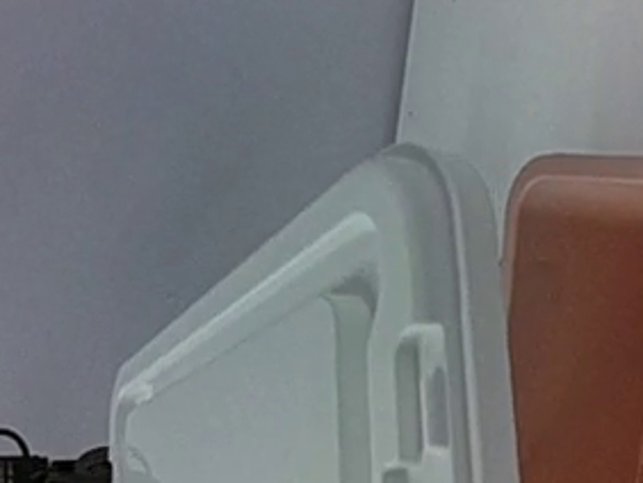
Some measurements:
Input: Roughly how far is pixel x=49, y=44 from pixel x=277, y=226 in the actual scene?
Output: Approximately 31 cm.
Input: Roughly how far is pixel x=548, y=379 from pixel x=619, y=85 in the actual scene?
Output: Approximately 23 cm.
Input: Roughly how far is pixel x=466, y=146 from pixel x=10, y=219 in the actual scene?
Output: Approximately 45 cm.
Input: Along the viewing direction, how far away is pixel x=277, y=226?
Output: Approximately 84 cm.
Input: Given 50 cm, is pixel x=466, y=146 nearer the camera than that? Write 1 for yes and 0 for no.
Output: 0
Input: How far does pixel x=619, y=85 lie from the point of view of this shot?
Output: Approximately 51 cm.
